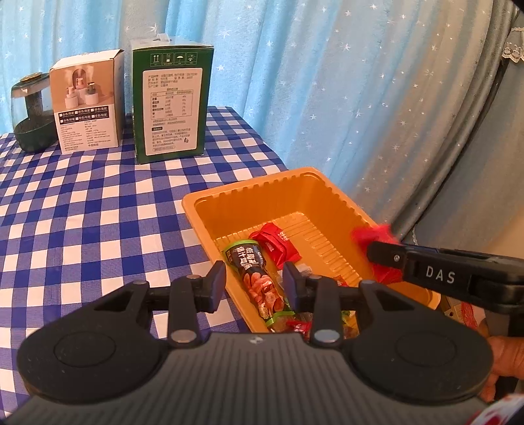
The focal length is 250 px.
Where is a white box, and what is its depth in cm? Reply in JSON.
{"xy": [87, 101], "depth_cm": 33.9}
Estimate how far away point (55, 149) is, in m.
0.386
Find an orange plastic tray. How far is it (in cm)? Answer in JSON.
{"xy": [249, 186], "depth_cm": 30.9}
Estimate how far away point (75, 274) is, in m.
0.226
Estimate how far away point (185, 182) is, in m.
0.379
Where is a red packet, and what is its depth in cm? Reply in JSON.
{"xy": [277, 244], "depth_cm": 29.5}
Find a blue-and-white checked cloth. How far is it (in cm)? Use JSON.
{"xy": [82, 212], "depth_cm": 29.0}
